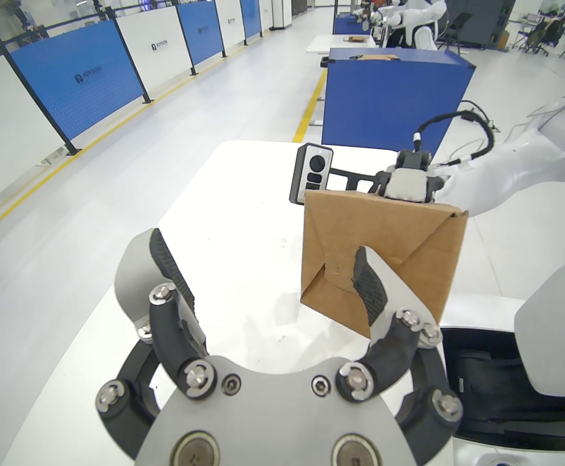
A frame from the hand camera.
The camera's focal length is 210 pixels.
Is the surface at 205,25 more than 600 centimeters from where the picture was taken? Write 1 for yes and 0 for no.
0
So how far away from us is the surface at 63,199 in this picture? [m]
~1.726 meters.
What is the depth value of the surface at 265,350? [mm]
~323 millimeters.
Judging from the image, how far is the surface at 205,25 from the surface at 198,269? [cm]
~522.7 centimeters.
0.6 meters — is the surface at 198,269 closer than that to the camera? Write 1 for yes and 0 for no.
1
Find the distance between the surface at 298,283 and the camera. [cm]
~38.9 centimeters.
